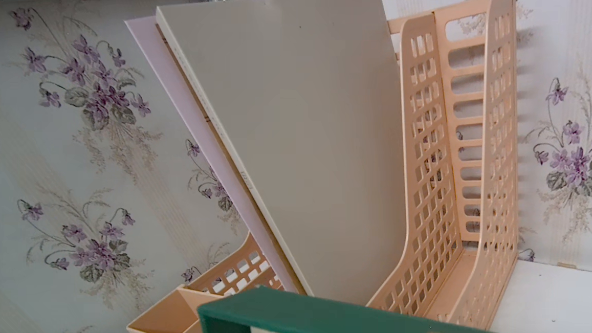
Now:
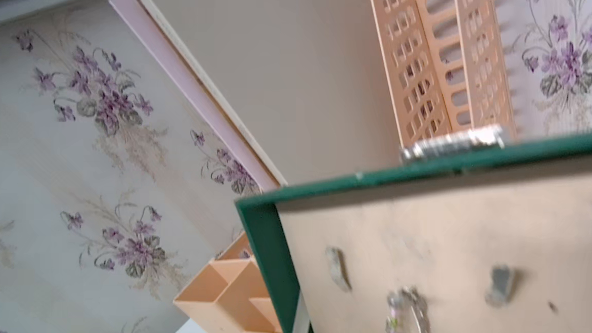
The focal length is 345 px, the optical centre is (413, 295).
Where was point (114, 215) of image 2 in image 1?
[80, 212]
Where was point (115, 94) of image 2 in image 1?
[112, 90]
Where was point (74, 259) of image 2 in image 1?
[21, 252]
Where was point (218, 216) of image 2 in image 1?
[197, 231]
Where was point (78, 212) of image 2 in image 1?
[39, 203]
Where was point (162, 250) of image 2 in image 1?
[127, 257]
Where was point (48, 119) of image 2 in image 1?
[29, 101]
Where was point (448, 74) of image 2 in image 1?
[460, 149]
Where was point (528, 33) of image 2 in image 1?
[542, 129]
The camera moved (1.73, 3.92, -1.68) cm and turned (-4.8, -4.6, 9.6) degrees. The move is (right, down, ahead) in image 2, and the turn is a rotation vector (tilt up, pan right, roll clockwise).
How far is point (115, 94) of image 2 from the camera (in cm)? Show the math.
Same point in image 1: (112, 90)
Lens distortion: small, but non-square pixels can throw off triangulation
Depth by eye ≈ 50.1 cm
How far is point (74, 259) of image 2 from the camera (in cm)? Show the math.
Same point in image 1: (21, 252)
Lens distortion: small
With the camera's turn undone = (21, 252) rotated by (4.8, 4.6, -9.6) degrees = (73, 286)
Parallax in y = 286 − 259 = 27 px
Pixels from centre = 286 − 295 = -9 px
Depth = (focal length × move down − pixels from centre × move ahead) / parallax = (345 × 3.92 − (-9) × (-1.68)) / 27 = (1352.4 − 15.12) / 27 = 1337.28 / 27 = 49.5 cm
